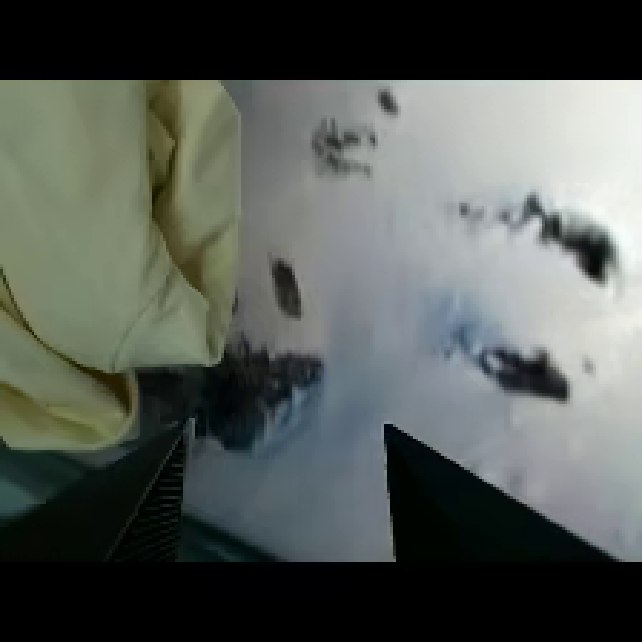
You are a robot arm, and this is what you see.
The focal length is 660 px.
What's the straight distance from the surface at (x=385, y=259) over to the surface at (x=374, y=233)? 0.012 m.
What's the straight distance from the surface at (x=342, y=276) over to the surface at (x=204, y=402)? 0.130 m.
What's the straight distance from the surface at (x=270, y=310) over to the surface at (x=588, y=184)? 0.158 m.
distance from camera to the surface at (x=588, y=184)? 0.218 m.
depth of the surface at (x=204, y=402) 0.383 m.
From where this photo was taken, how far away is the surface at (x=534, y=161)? 0.228 m.
